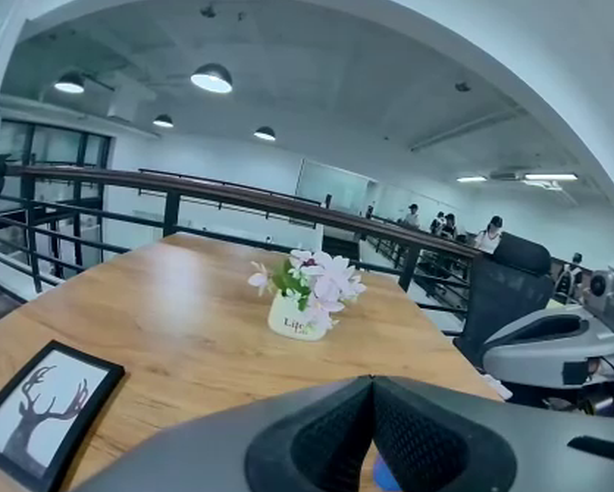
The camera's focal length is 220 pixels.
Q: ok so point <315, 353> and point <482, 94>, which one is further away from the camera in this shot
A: point <482, 94>
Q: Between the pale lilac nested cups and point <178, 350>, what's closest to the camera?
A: not visible
